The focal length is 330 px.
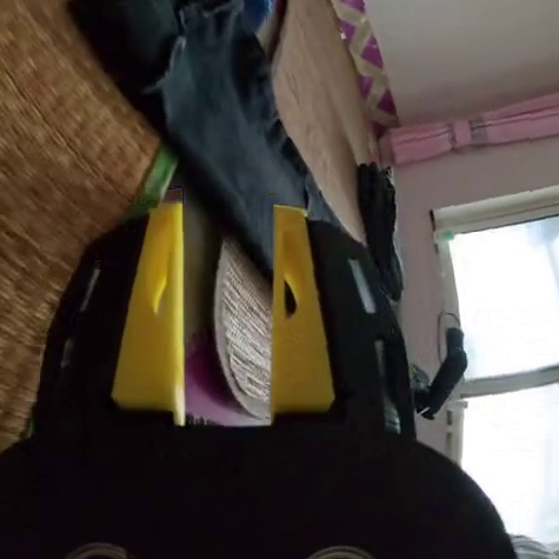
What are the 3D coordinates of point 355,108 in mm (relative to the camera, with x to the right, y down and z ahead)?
(427, -870, 1570)

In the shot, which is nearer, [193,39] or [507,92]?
[193,39]

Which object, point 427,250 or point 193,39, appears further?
point 427,250

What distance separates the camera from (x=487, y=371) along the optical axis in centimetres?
189.7

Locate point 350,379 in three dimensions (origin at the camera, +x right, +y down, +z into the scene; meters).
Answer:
(0.016, 0.023, 0.074)

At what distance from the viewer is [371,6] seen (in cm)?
167.7

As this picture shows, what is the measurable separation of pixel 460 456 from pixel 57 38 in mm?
2338

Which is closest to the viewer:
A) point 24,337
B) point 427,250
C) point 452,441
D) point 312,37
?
point 24,337

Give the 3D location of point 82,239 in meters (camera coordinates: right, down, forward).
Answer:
(-0.102, -0.017, 0.152)

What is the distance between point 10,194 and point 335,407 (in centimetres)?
15.2

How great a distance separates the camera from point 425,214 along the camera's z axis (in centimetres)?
224.8

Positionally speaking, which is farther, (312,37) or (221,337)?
(312,37)

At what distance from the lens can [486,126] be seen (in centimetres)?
208.9

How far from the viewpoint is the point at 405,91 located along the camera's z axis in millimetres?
2263

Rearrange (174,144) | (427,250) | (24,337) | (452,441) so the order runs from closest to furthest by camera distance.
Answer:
(24,337), (174,144), (452,441), (427,250)

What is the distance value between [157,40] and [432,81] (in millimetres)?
2729

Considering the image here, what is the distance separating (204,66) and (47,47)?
0.16 m

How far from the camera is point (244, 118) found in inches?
12.88

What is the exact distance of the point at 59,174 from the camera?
0.14 metres

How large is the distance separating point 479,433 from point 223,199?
2.22m

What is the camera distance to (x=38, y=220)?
12.8 cm

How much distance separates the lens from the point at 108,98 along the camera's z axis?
0.547 feet

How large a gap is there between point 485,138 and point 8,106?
2838 millimetres
